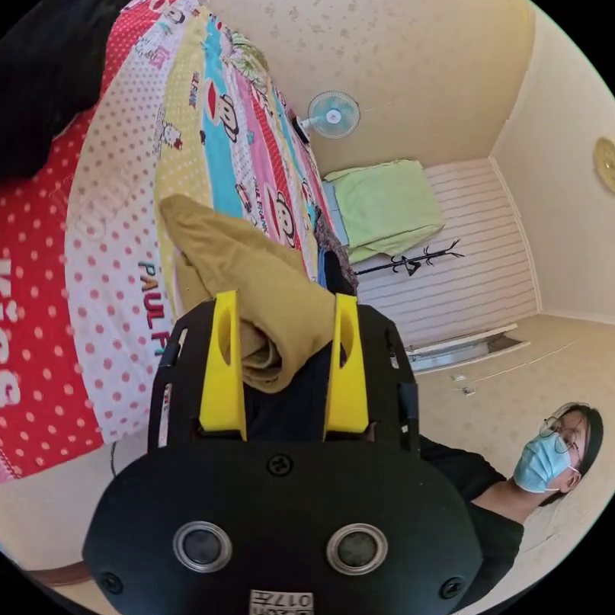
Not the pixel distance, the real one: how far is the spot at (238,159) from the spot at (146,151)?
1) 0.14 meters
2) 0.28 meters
2
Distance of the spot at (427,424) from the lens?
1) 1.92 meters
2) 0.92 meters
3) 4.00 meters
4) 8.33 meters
2
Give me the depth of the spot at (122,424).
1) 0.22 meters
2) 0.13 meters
2
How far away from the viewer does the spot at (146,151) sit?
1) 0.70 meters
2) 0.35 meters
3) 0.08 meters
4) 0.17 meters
4
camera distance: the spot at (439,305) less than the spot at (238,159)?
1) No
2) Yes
1
